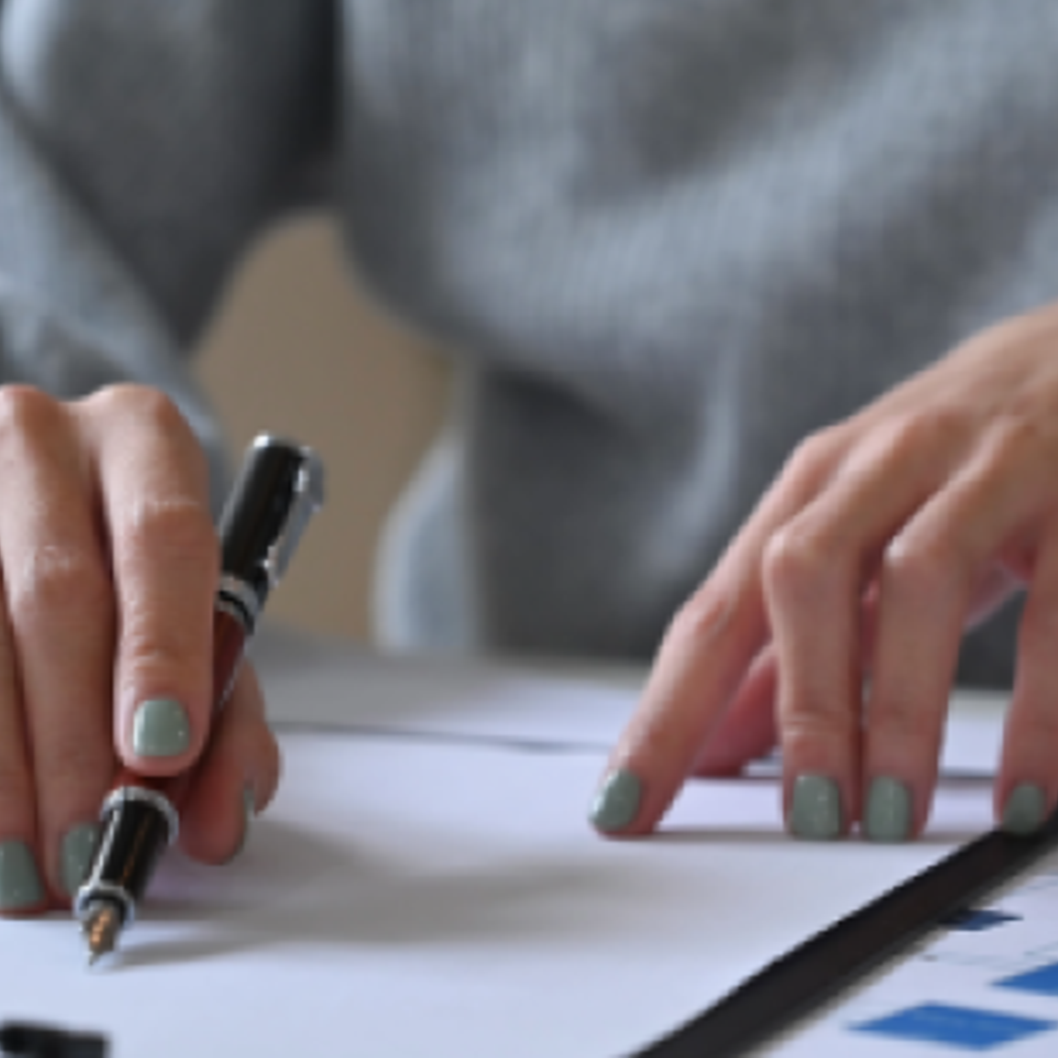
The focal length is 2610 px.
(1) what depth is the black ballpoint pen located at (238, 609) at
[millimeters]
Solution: 485 millimetres
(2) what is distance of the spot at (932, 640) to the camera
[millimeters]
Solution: 511 millimetres
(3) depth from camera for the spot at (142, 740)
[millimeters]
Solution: 448 millimetres
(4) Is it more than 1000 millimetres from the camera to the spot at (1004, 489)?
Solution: No
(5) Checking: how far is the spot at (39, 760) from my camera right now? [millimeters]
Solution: 457 millimetres
